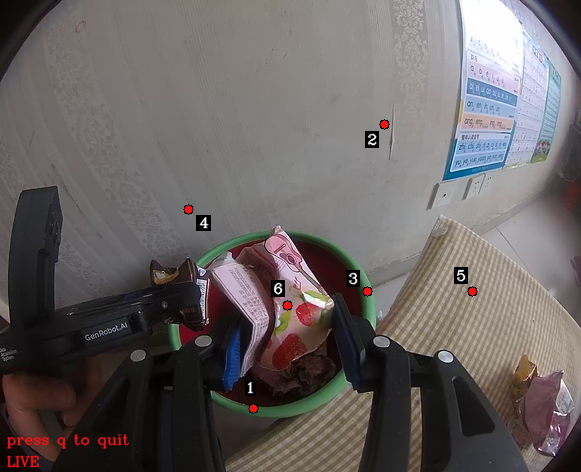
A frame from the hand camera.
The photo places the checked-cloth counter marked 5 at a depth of 9.0 in.
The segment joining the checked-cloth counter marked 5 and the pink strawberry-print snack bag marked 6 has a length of 11.4 in.
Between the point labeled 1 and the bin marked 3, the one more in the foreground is the point labeled 1.
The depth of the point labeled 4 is 14.2 in.
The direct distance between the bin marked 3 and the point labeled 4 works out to 12.4 in.
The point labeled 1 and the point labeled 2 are 17.8 in apart.
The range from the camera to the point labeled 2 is 13.0 in.
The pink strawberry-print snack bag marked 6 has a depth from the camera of 3.8 in.
